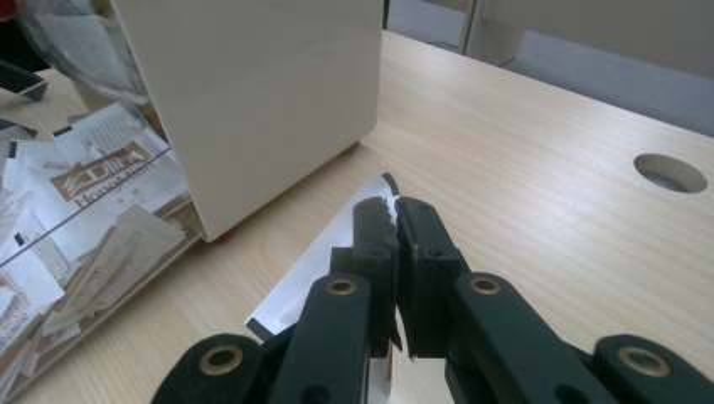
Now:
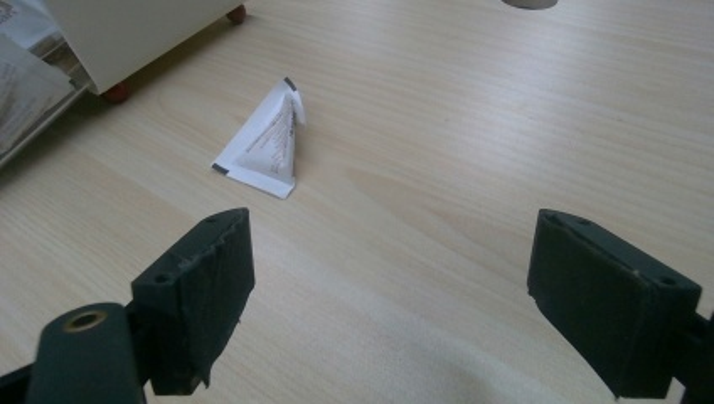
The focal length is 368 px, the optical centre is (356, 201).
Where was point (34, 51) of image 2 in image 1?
[158, 213]
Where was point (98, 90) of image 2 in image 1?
[209, 237]
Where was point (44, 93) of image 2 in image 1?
[157, 250]
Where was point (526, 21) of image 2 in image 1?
[669, 205]
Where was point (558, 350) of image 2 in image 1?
out of view
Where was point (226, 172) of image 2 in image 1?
hidden
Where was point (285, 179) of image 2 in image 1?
out of view
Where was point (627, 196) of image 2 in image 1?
out of view
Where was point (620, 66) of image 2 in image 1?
out of view
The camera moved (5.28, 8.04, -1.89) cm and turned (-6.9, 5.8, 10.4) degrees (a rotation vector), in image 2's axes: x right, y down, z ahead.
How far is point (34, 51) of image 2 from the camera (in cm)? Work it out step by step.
Match in image 1: (158, 213)
Lens distortion: small
Corrected for the turn = (158, 213) rotated by (6.9, -5.8, -10.4) degrees = (110, 209)
Disparity in y = 209 - 51 = 158 px
Pixels from centre = 209 - 201 = 8 px
Depth = (focal length * move down - pixels from centre * move ahead) / disparity = (368 * 8.04 - 8 * (-1.89)) / 158 = (2958.72 - (-15.12)) / 158 = 2973.84 / 158 = 18.8 cm
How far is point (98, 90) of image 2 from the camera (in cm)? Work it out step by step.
Match in image 1: (209, 237)
Lens distortion: small
Corrected for the turn = (209, 237) rotated by (6.9, -5.8, -10.4) degrees = (171, 224)
Disparity in y = 224 - 90 = 134 px
Pixels from centre = 224 - 201 = 23 px
Depth = (focal length * move down - pixels from centre * move ahead) / disparity = (368 * 8.04 - 23 * (-1.89)) / 134 = (2958.72 - (-43.47)) / 134 = 3002.19 / 134 = 22.4 cm
